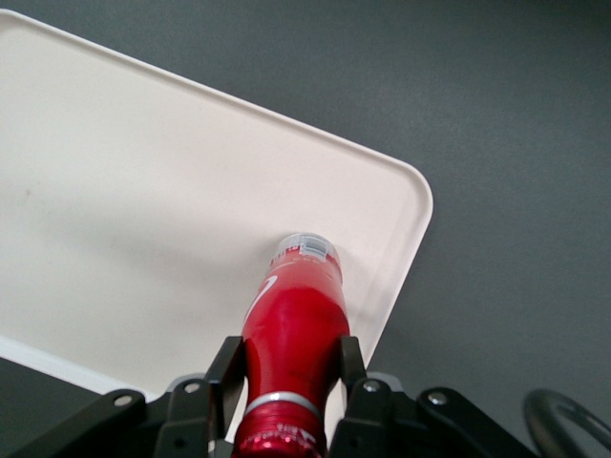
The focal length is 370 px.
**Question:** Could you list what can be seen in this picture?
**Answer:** I can see a red bottle, a pale tray, a black gripper and part of a black cable on a dark grey surface.

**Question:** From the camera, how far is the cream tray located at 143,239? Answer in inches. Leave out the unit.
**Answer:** 11.7

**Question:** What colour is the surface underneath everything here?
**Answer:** The surface underneath is dark grey.

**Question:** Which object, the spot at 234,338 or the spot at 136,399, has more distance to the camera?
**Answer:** spot at 234,338

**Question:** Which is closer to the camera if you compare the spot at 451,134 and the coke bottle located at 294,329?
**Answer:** coke bottle located at 294,329

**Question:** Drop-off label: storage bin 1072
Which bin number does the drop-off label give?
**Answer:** Bin 1072

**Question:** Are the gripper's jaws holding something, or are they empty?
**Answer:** The jaws are holding something between them.

